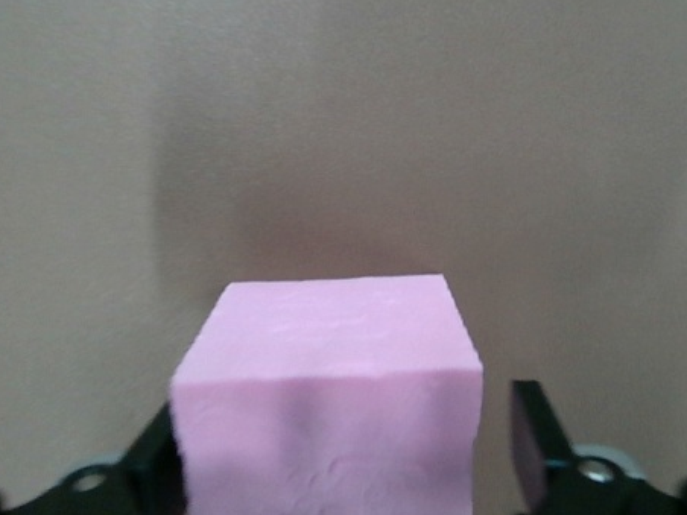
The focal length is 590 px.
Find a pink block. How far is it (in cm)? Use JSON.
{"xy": [326, 398], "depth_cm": 11.4}
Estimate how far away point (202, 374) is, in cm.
11.4
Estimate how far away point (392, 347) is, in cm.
12.5
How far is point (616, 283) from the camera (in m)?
0.18
